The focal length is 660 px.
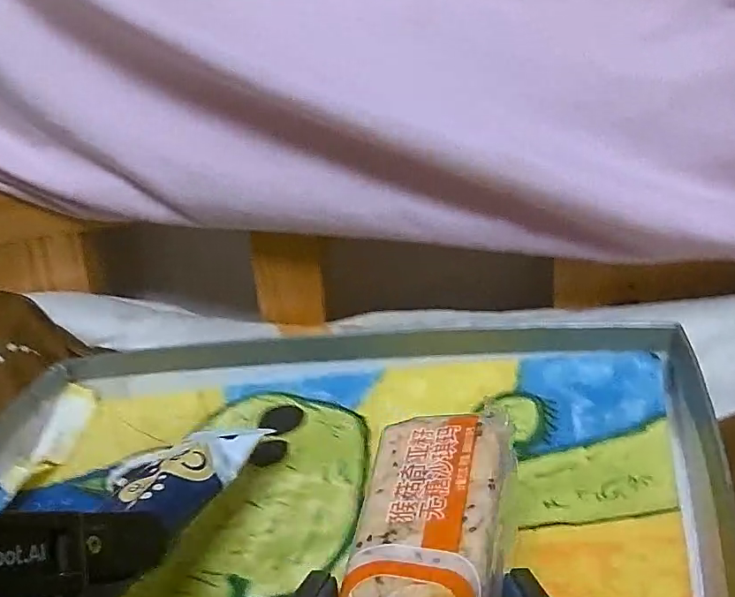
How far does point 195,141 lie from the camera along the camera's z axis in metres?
0.377

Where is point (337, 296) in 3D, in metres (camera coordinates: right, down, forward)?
(-0.019, -0.002, 0.428)

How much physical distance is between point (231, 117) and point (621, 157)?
8.37 inches

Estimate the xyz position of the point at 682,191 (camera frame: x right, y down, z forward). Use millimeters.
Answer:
(156, -60, 305)

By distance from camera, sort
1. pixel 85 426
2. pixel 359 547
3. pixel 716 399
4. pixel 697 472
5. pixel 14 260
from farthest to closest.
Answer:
pixel 14 260 > pixel 85 426 > pixel 716 399 > pixel 697 472 > pixel 359 547

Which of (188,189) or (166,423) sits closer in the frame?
(166,423)

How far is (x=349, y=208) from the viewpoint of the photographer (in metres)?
0.362

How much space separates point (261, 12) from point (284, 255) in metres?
0.152

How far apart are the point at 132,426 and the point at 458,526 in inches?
10.15

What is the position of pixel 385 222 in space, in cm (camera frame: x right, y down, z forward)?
(0.9, -4.2, 36.0)

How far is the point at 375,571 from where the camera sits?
129 mm

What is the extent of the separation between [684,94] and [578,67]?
5.7cm

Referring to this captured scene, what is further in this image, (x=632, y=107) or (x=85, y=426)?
(x=85, y=426)

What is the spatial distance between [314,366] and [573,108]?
18.9 centimetres

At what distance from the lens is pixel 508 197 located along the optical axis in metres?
0.325

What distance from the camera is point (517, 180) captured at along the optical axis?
1.041ft

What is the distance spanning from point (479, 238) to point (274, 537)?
0.614 ft

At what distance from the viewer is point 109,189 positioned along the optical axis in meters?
0.406

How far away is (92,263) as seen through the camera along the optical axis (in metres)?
0.467

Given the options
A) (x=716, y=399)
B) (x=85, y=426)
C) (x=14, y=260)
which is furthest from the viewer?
(x=14, y=260)

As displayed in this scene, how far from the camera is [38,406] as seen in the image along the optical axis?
0.353 meters

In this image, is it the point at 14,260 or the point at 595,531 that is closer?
the point at 595,531

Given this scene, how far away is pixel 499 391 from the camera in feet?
0.948
